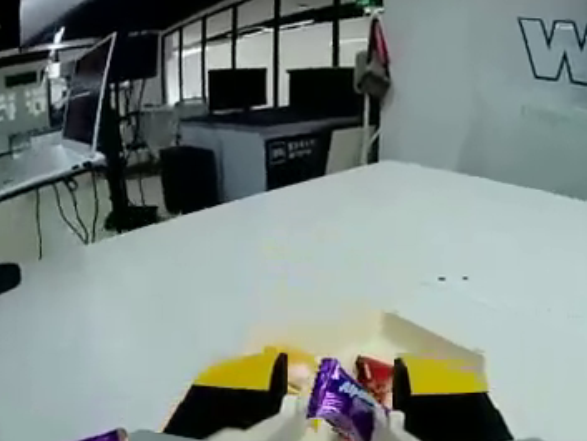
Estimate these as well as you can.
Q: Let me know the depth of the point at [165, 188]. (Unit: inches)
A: 104.3 inches
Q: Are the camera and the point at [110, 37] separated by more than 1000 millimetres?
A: no
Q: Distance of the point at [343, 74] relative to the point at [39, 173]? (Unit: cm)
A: 301.5 centimetres
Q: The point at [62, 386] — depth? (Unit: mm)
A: 262 millimetres
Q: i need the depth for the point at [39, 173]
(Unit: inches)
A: 21.8 inches
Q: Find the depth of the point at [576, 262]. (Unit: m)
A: 0.427 metres
